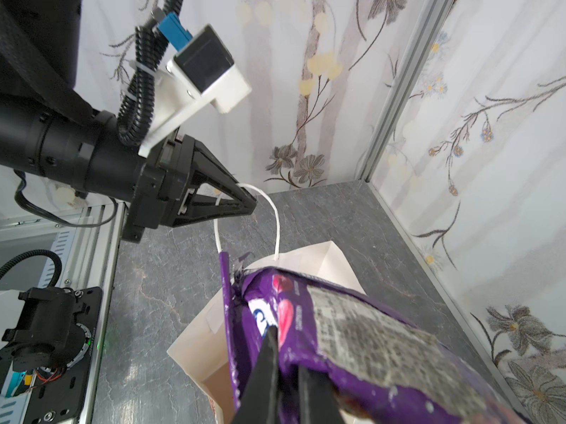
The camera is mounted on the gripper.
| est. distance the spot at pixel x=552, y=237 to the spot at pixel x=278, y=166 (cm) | 57.9 |
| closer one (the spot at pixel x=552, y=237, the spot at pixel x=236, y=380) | spot at pixel x=236, y=380 |
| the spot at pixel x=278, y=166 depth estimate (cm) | 70.1 |
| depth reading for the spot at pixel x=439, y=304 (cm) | 54.9 |
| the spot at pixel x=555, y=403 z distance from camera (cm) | 41.9 |
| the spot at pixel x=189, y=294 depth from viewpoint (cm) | 51.7 |
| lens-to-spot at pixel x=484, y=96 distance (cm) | 44.4 |
